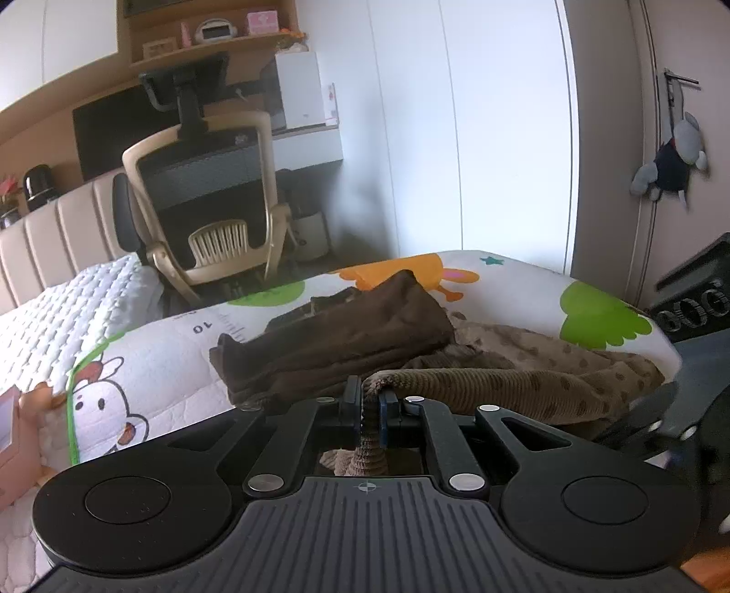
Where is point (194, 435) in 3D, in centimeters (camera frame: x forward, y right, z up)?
(7.2, -4.4, -3.3)

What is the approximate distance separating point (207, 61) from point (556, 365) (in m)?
1.02

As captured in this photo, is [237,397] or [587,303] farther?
[587,303]

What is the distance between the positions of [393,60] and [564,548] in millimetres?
1259

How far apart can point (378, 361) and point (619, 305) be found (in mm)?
365

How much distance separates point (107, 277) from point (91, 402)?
75.3cm

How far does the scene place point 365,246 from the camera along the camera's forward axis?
1640 millimetres

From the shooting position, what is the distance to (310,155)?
1.39 m

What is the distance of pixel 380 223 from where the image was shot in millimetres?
1452

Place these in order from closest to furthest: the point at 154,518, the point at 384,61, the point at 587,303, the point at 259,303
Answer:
the point at 154,518 < the point at 587,303 < the point at 259,303 < the point at 384,61

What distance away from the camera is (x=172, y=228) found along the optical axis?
95.5 centimetres

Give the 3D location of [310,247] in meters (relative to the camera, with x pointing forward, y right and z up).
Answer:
(1.926, -0.344, 0.316)

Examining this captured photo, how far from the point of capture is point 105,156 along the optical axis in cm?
123.9

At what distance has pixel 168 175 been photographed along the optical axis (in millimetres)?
857

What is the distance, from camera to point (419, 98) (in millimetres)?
932

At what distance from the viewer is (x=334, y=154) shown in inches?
56.83

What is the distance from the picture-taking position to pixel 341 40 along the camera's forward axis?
3.695ft

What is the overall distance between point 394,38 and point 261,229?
80.4 centimetres

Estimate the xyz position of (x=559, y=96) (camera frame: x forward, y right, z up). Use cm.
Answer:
(55.3, 41.4, 44.7)

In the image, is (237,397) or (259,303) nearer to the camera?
(237,397)

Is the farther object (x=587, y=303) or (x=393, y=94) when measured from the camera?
(x=393, y=94)

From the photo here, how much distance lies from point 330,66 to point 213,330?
4.535 feet

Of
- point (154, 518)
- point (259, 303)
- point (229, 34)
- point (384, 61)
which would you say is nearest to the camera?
point (154, 518)
